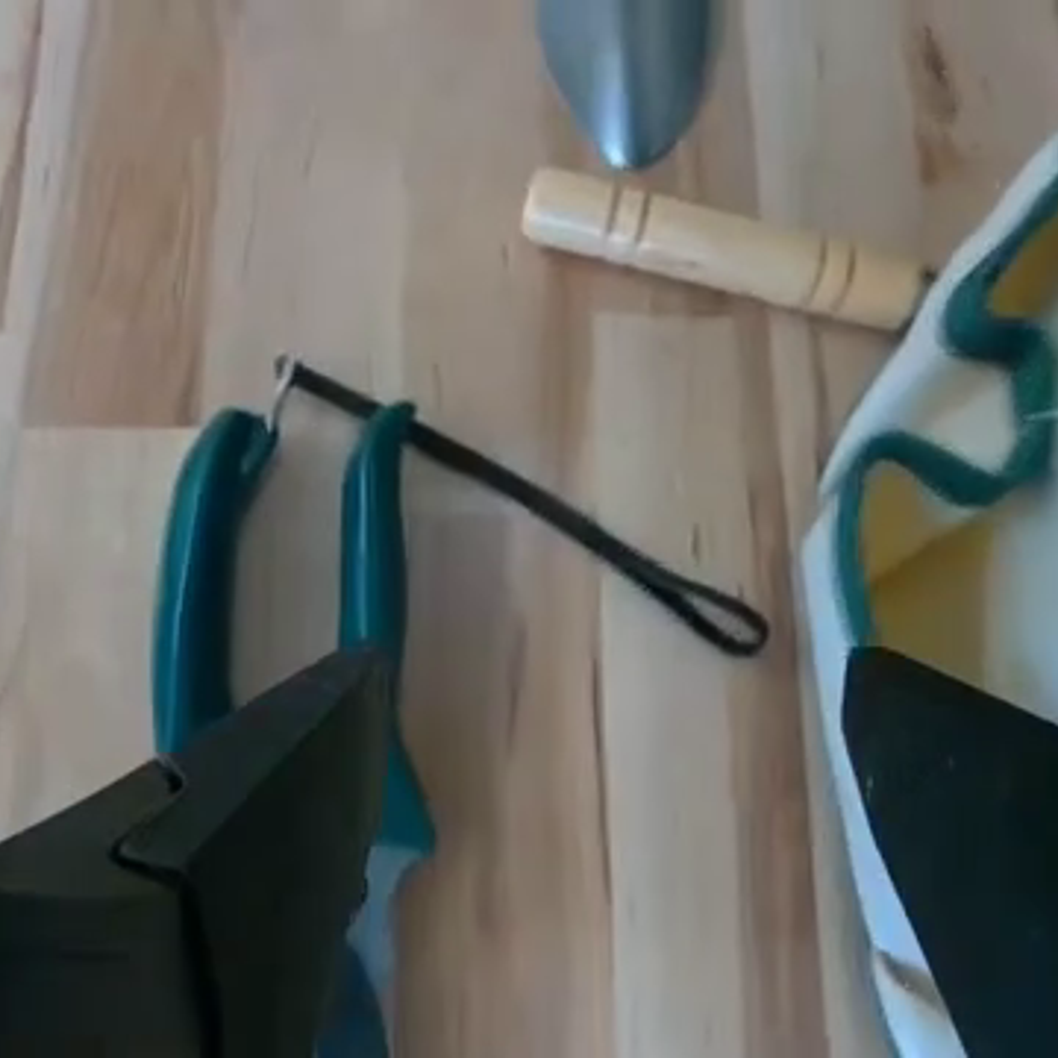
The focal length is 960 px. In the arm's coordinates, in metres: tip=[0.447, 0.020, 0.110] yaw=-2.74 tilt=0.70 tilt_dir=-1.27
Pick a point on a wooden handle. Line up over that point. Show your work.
Wooden handle: at (709, 248)
Where the gripper would land: (545, 784)
Error right in the image ~ 0.037 m
Error up in the image ~ 0.119 m
Image right, in the arm's axes = (cos(yaw), sin(yaw)) = (cos(-2.74), sin(-2.74)) = (-0.920, -0.391)
Image up, in the arm's axes = (-sin(yaw), cos(yaw)) = (0.391, -0.920)
Move = error right * image right + error up * image up = 0.037 * (-0.920, -0.391) + 0.119 * (0.391, -0.920) = (0.012, -0.124) m
New position = tip + move = (0.447, 0.020) + (0.012, -0.124) = (0.459, -0.104) m
Distance to move = sqrt(0.012**2 + (-0.124)**2) = 0.125 m
Lined up to begin with (within 0.02 m)? 0.125 >= 0.02, so no
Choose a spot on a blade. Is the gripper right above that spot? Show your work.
Blade: at (624, 45)
Where the gripper would land: (545, 784)
Error right in the image ~ 0.019 m
Error up in the image ~ 0.182 m
Image right, in the arm's axes = (cos(yaw), sin(yaw)) = (cos(-2.74), sin(-2.74)) = (-0.920, -0.391)
Image up, in the arm's axes = (-sin(yaw), cos(yaw)) = (0.391, -0.920)
Move = error right * image right + error up * image up = 0.019 * (-0.920, -0.391) + 0.182 * (0.391, -0.920) = (0.054, -0.175) m
New position = tip + move = (0.447, 0.020) + (0.054, -0.175) = (0.501, -0.155) m
Distance to move = sqrt(0.054**2 + (-0.175)**2) = 0.183 m
Lined up (within 0.02 m)? 0.183 >= 0.02, so no
